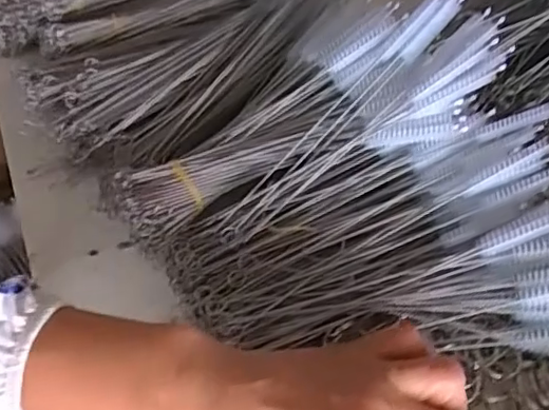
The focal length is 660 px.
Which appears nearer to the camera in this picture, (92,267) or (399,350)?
(399,350)

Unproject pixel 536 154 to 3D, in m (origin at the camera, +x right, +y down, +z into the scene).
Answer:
(0.147, -0.028, 0.370)

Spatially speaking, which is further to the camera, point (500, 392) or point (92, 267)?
point (92, 267)

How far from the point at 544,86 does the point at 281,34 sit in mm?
177

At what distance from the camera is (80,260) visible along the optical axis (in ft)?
1.312

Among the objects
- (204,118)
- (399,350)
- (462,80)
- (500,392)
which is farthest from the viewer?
(204,118)

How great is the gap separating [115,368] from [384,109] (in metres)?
0.210

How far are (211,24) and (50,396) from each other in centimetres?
31.2

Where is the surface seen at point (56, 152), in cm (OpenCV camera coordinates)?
(-14.2, -3.4, 42.9)

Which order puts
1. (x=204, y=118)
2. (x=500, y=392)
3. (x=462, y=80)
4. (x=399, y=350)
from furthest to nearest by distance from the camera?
(x=204, y=118)
(x=462, y=80)
(x=500, y=392)
(x=399, y=350)

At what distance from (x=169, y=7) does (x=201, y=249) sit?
0.734 feet

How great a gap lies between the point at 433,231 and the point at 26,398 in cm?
22.2

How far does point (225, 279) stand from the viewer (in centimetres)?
36.5

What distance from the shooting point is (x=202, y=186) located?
0.380 metres

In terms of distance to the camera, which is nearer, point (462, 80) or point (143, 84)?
point (462, 80)

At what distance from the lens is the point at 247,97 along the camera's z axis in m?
0.422

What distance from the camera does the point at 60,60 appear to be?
483 mm

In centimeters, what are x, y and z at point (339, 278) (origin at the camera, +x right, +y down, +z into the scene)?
(3.5, 4.0, 35.6)

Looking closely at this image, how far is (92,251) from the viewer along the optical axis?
0.401m

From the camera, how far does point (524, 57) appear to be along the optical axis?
448 millimetres

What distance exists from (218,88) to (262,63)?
0.033m

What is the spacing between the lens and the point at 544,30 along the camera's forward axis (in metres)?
0.450

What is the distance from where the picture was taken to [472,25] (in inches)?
14.98
